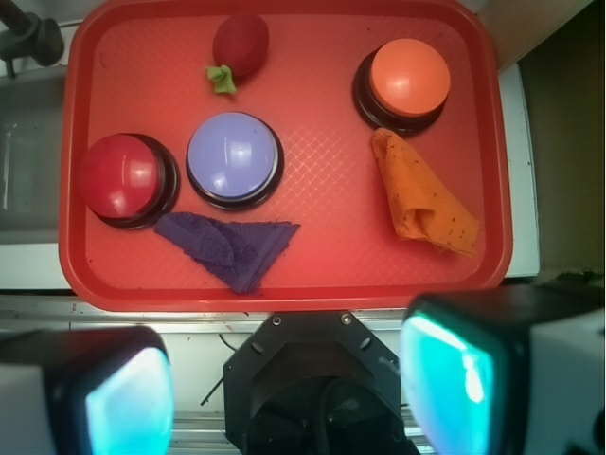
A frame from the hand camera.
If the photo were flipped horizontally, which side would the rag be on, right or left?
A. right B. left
B.
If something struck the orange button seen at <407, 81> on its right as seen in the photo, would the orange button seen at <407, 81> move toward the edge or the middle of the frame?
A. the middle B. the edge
A.
